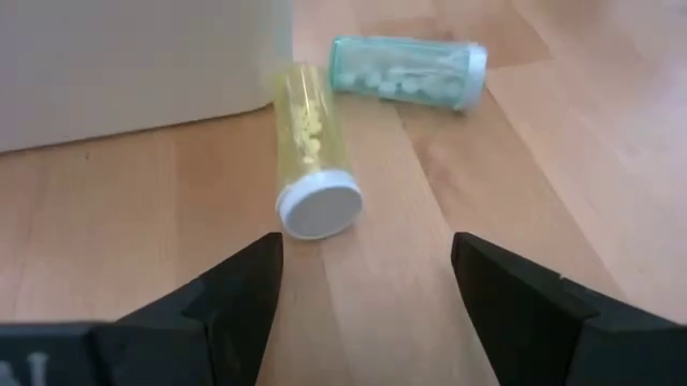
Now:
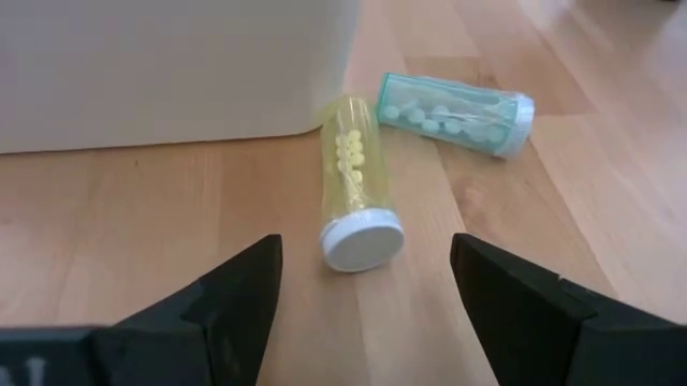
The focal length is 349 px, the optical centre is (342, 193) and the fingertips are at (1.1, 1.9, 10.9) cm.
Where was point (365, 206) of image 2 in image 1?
[319, 169]
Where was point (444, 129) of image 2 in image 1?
[402, 89]
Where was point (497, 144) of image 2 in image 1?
[455, 98]
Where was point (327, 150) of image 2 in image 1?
[281, 121]
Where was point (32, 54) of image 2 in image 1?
out of view
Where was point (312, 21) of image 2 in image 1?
out of view
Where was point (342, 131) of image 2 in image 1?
[294, 100]
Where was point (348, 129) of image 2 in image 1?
[300, 98]
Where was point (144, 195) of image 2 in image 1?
[97, 187]
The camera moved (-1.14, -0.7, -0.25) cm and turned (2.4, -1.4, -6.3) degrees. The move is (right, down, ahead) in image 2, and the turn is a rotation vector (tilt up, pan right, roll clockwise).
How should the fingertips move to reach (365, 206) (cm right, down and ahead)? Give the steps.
Same point in image 1: (319, 169)
Lens distortion: small
With the camera's turn undone = (319, 169) rotated by (-2.4, 1.4, 6.3) degrees = (330, 182)
Parallax in x = 330 − 365 = -35 px
Pixels from centre = 330 − 342 = -12 px
Depth = (focal length × move right − pixels from centre × move ahead) ÷ parallax = (349 × (-1.14) − (-12) × (-0.25)) ÷ (-35) = (-397.86 − 3) ÷ (-35) = -400.86 ÷ (-35) = 11.5 cm
Right of the camera = (x − centre x) × depth ÷ focal length = (365 − 342) × 11.5 ÷ 349 = 0.8 cm
Down from the camera = (y − centre y) × depth ÷ focal length = (206 − 193) × 11.5 ÷ 349 = 0.4 cm
Offset = (right, down, depth) − fingertips = (0.8, 0.4, 11.5) − (1.1, 1.9, 10.9) = (-0.3, -1.5, 0.6) cm
Between the fingers? maybe
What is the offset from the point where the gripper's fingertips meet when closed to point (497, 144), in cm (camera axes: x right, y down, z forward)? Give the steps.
Same point in image 1: (455, 98)
Lens distortion: small
With the camera's turn undone = (455, 98) rotated by (-2.4, 1.4, 6.3) degrees = (472, 126)
Parallax in x = 472 − 497 = -25 px
Pixels from centre = 472 − 342 = 130 px
Depth = (focal length × move right − pixels from centre × move ahead) ÷ parallax = (349 × (-1.14) − 130 × (-0.25)) ÷ (-25) = (-397.86 − (-32.5)) ÷ (-25) = -365.36 ÷ (-25) = 14.6 cm
Right of the camera = (x − centre x) × depth ÷ focal length = (497 − 342) × 14.6 ÷ 349 = 6.5 cm
Down from the camera = (y − centre y) × depth ÷ focal length = (144 − 193) × 14.6 ÷ 349 = -2.0 cm
Offset = (right, down, depth) − fingertips = (6.5, -2.0, 14.6) − (1.1, 1.9, 10.9) = (5.4, -3.9, 3.7) cm
Between the fingers? no
